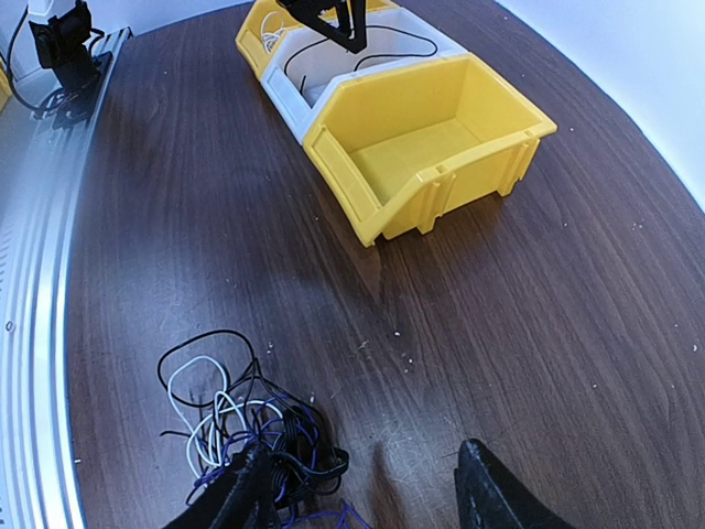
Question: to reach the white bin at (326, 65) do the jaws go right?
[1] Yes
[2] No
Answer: [2] No

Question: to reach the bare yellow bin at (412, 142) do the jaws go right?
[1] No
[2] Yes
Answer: [2] Yes

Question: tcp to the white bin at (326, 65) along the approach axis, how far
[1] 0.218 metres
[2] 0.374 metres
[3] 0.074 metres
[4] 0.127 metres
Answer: [2] 0.374 metres

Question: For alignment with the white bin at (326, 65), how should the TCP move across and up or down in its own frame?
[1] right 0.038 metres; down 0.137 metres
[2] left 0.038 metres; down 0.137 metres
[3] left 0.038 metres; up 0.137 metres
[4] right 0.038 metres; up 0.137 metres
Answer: [3] left 0.038 metres; up 0.137 metres

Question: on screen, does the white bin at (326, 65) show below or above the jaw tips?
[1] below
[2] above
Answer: [2] above

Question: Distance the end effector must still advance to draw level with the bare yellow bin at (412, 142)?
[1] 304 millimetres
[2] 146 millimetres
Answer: [1] 304 millimetres

